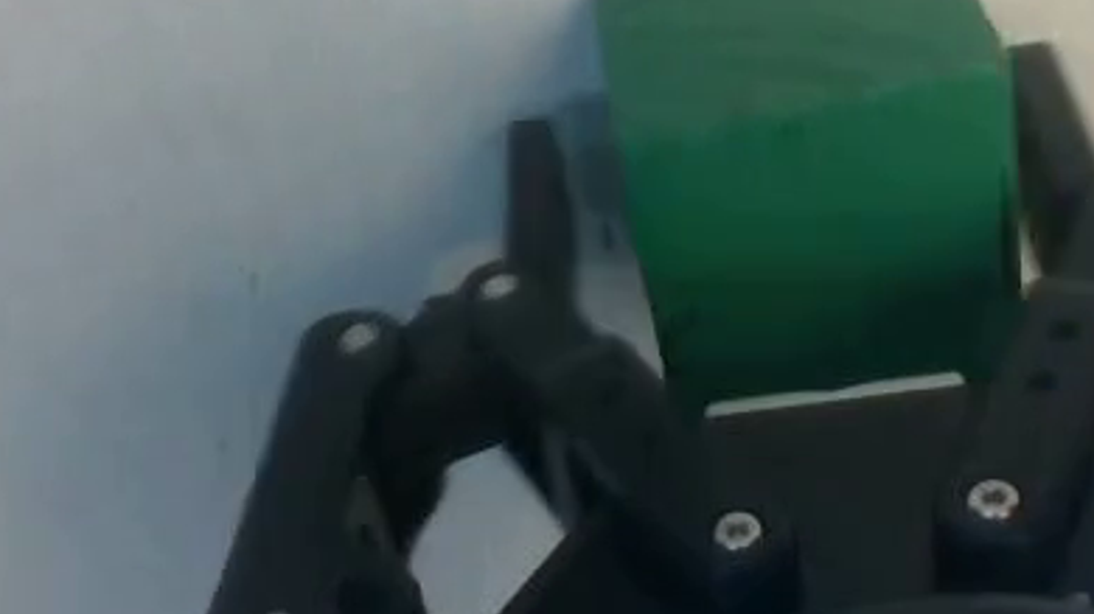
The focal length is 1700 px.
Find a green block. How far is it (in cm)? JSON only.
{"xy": [812, 99], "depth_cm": 20.8}
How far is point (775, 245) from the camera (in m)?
0.22
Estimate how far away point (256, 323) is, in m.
0.28
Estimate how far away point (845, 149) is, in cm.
20.9
